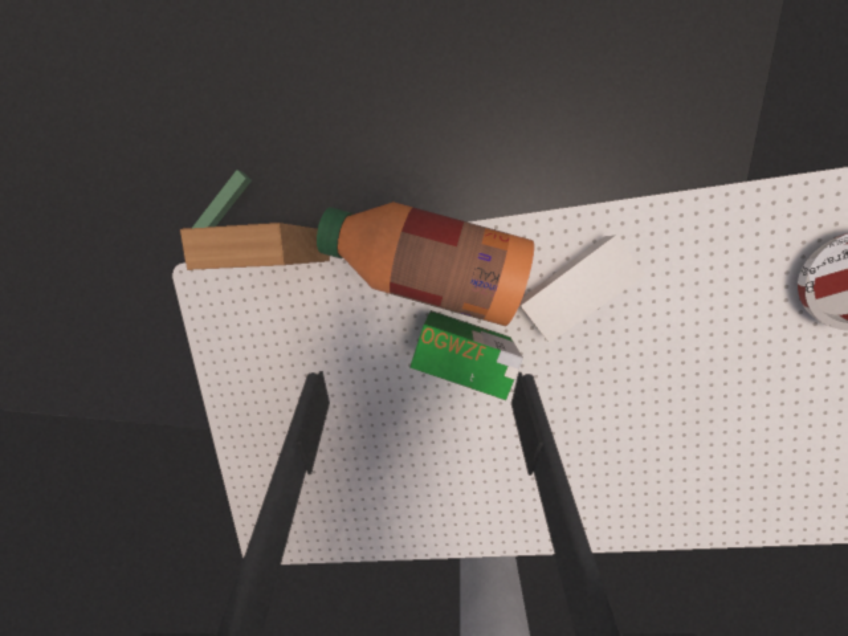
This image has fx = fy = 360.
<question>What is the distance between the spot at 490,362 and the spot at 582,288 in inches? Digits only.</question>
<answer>3</answer>
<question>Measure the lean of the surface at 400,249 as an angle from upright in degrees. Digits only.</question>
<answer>86</answer>
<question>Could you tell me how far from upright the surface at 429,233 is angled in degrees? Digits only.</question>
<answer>58</answer>
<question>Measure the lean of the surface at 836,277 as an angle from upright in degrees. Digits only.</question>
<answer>90</answer>
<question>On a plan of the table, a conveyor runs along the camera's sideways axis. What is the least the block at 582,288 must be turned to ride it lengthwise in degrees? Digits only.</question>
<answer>39</answer>
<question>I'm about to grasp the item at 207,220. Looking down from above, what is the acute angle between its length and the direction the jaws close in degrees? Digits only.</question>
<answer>46</answer>
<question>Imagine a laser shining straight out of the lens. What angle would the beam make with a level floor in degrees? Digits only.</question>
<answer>78</answer>
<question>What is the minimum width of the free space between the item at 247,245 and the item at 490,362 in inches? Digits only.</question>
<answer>3</answer>
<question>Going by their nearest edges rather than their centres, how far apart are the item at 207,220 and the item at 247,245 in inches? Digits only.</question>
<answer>1</answer>
